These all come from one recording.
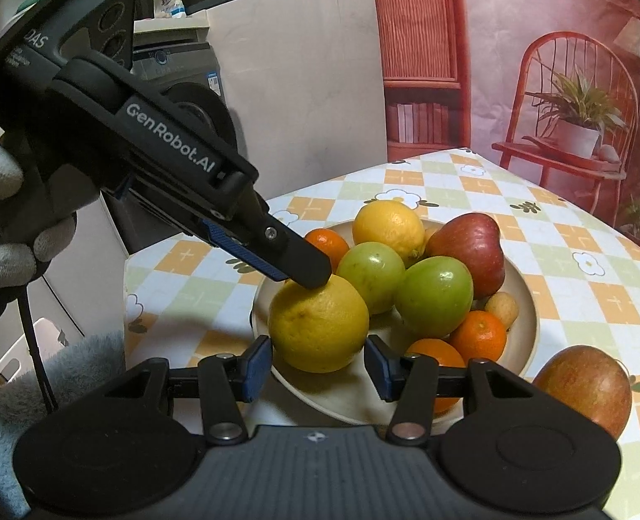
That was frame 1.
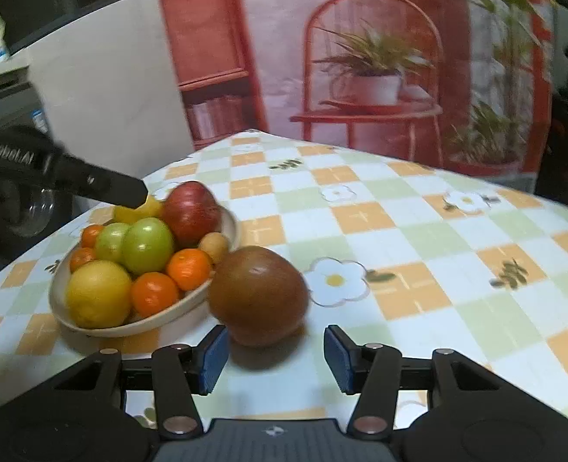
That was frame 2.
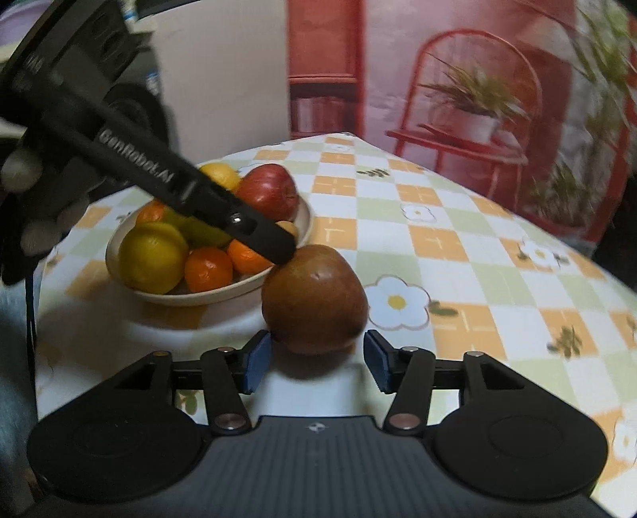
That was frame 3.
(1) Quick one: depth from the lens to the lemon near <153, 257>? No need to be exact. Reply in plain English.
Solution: In camera coordinates, the lemon near <153, 257> has a depth of 0.18 meters.
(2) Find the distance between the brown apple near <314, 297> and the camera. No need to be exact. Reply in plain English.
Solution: Seen from the camera, the brown apple near <314, 297> lies at a depth of 0.13 meters.
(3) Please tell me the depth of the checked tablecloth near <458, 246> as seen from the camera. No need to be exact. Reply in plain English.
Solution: The picture puts the checked tablecloth near <458, 246> at a depth of 0.27 meters.
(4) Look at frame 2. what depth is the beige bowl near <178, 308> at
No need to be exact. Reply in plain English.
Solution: The range from the camera to the beige bowl near <178, 308> is 0.21 meters.
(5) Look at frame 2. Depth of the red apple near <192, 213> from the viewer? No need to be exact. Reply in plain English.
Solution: The depth of the red apple near <192, 213> is 0.27 meters.
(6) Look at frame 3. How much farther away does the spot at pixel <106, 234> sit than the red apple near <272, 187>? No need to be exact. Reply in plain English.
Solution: The spot at pixel <106, 234> sits deeper in the scene than the red apple near <272, 187>, by 0.05 meters.
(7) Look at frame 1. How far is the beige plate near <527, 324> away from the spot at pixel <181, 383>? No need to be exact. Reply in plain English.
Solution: The straight-line distance between the beige plate near <527, 324> and the spot at pixel <181, 383> is 0.19 meters.
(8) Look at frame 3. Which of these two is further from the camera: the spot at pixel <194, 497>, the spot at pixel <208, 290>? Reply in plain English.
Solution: Out of the spot at pixel <194, 497> and the spot at pixel <208, 290>, the one further from the camera is the spot at pixel <208, 290>.
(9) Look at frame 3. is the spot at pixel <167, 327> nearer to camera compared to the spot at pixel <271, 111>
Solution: Yes
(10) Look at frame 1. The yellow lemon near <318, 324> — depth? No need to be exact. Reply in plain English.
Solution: The picture puts the yellow lemon near <318, 324> at a depth of 0.13 meters.
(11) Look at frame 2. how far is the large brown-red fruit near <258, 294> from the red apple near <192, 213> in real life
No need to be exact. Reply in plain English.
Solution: The direct distance between the red apple near <192, 213> and the large brown-red fruit near <258, 294> works out to 0.13 meters.
